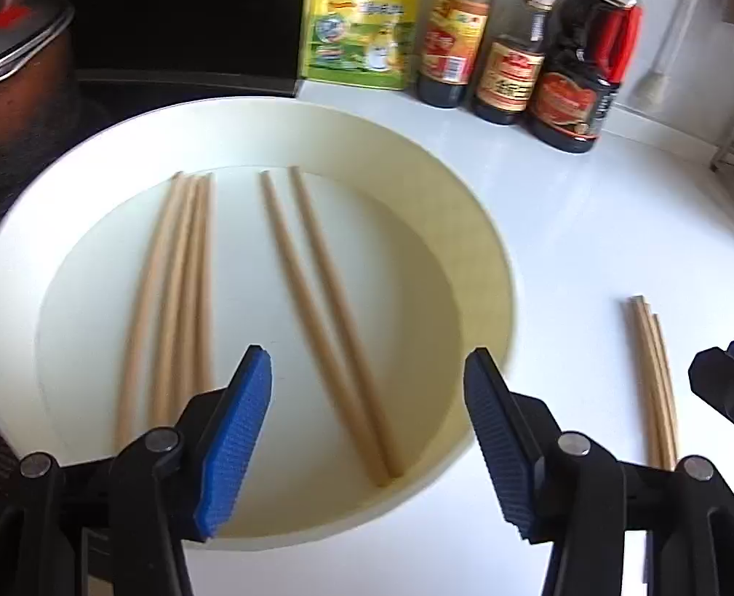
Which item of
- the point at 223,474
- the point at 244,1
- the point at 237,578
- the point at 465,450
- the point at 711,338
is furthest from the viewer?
the point at 244,1

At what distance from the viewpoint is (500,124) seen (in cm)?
48.7

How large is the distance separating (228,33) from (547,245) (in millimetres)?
402

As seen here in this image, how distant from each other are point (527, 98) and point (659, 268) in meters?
0.249

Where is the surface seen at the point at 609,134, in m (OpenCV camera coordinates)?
(0.351, -0.225, 0.539)

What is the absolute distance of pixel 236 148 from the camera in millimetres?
312

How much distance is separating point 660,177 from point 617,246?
0.701 ft

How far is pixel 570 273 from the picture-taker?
34.7cm

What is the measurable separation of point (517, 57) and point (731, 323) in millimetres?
367

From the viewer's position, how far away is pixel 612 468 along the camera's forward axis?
6.9cm

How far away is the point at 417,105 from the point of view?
483 millimetres

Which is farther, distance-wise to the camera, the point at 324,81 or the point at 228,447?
the point at 324,81

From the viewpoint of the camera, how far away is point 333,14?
1.437 ft

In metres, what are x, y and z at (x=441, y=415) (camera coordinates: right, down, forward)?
(0.039, 0.063, 0.229)

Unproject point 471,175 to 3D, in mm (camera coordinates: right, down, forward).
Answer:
(102, -118, 411)

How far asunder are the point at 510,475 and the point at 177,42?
532 millimetres

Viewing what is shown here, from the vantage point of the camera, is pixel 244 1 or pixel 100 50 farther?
pixel 100 50

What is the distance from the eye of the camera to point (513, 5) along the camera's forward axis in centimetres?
38.6

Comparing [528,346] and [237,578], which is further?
[528,346]

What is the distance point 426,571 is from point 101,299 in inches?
9.33

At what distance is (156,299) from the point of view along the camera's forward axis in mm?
243

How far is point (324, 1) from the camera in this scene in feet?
1.408

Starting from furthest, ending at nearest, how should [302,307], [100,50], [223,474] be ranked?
[100,50] → [302,307] → [223,474]
